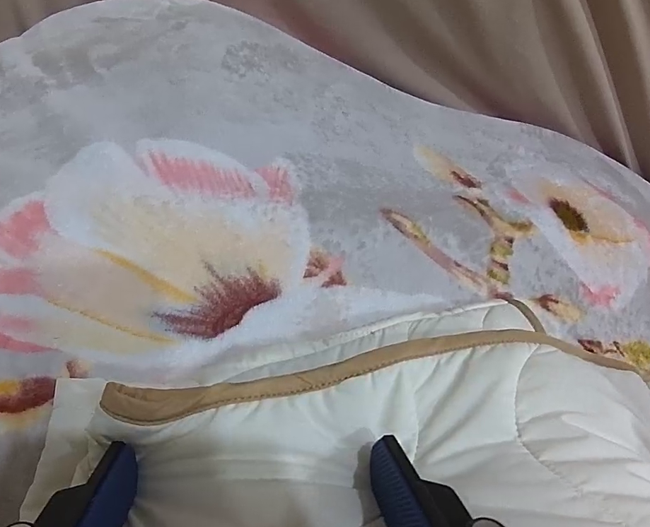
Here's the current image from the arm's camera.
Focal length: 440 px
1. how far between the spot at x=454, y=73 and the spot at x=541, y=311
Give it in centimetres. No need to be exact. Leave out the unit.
28
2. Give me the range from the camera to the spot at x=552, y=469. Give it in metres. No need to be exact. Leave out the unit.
0.11
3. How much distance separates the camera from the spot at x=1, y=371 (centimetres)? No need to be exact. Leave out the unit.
13
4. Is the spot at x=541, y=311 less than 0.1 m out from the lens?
No
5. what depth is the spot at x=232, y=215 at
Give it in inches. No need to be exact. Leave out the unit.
9
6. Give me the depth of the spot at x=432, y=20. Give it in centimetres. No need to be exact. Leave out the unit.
36
